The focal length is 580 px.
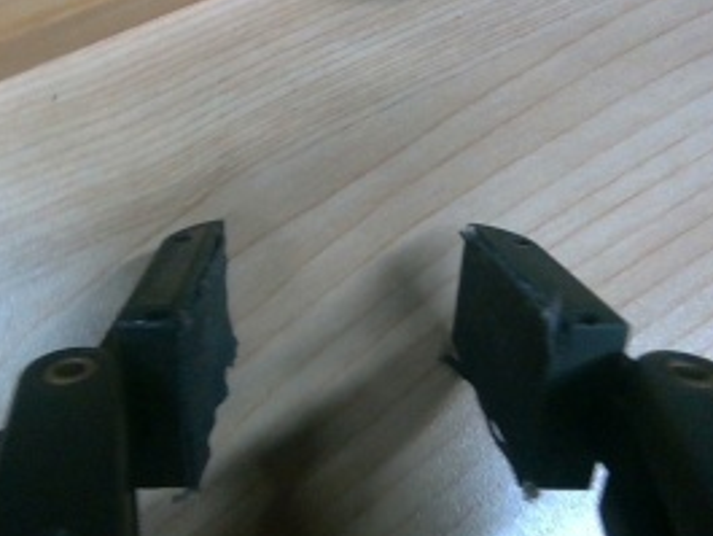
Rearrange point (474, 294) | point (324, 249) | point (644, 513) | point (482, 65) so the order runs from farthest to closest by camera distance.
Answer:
1. point (482, 65)
2. point (324, 249)
3. point (474, 294)
4. point (644, 513)

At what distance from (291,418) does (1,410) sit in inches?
2.02

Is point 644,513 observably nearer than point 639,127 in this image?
Yes

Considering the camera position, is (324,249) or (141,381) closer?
(141,381)

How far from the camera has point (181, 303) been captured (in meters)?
0.070

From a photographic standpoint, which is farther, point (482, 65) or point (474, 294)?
point (482, 65)

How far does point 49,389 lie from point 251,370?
4.6 centimetres

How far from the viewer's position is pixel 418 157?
125 millimetres

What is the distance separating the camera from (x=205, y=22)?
12.8cm

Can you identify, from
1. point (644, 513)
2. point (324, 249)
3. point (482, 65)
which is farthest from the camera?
point (482, 65)

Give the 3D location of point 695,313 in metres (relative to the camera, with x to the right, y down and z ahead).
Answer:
(0.066, 0.009, 0.122)

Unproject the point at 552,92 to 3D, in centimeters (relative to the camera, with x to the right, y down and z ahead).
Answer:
(4.3, -3.9, 13.5)

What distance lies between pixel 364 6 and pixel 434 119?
1.32 inches

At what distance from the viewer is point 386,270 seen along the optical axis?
11.5cm

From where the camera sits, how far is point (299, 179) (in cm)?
11.9

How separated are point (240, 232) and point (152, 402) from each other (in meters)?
0.050

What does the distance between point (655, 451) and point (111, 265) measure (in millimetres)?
91

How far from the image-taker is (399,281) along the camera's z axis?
0.377 ft

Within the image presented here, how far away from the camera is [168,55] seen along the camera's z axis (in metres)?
0.123

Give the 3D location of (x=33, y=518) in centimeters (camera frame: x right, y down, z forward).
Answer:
(-2.7, 2.1, 4.6)

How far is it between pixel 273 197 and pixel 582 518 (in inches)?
3.16

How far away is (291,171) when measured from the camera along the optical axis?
11.9 centimetres

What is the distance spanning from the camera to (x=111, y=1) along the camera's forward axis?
11.5cm
